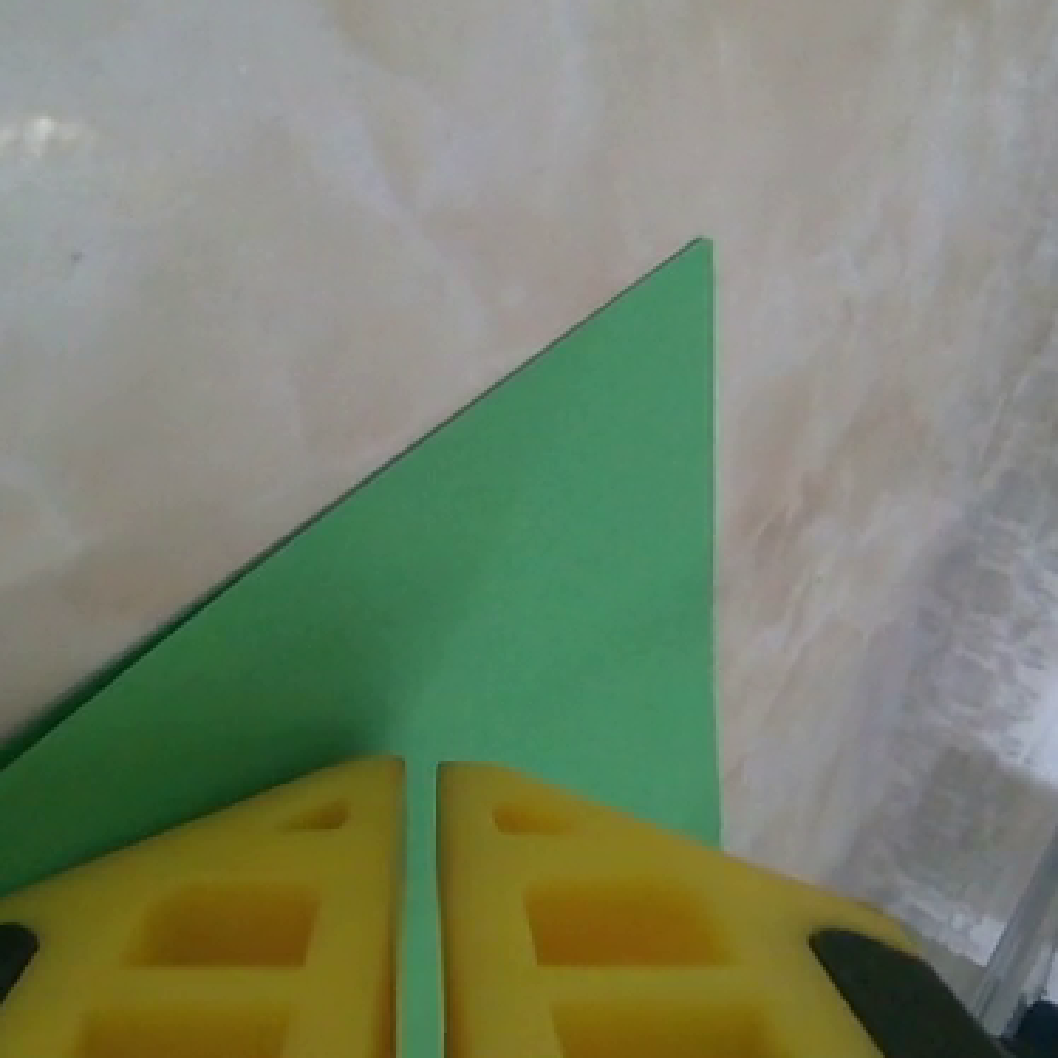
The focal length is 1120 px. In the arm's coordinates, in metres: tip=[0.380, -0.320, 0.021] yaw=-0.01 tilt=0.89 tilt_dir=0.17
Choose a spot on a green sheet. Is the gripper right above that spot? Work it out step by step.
Green sheet: pixel (502, 603)
Where the gripper would land: (375, 789)
Error right in the picture ~ 0.017 m
Error up in the picture ~ 0.011 m
Picture right, in the arm's axes = (cos(yaw), sin(yaw)) = (cos(-0.01), sin(-0.01)) = (1.000, -0.010)
Picture up, in the arm's axes = (-sin(yaw), cos(yaw)) = (0.010, 1.000)
Move = error right * picture right + error up * picture up = 0.017 * (1.000, -0.010) + 0.011 * (0.010, 1.000) = (0.017, 0.011) m
New position = tip + move = (0.380, -0.320) + (0.017, 0.011) = (0.397, -0.309) m
Distance to move = sqrt(0.017**2 + 0.011**2) = 0.02025 m
Lined up (within 0.02 m)? 0.02025 >= 0.02, so no
